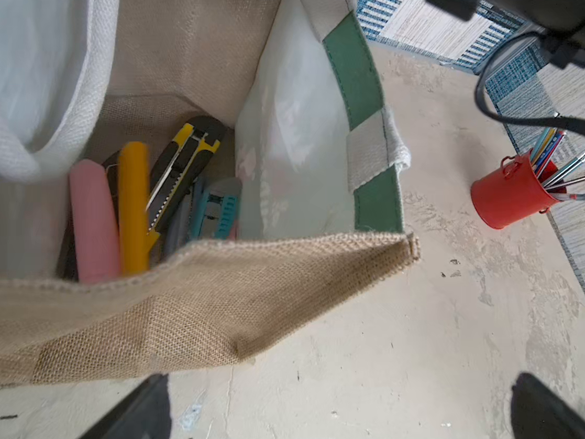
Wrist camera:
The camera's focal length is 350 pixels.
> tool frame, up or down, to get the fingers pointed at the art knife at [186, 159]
down
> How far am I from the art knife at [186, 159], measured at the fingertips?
about 298 millimetres
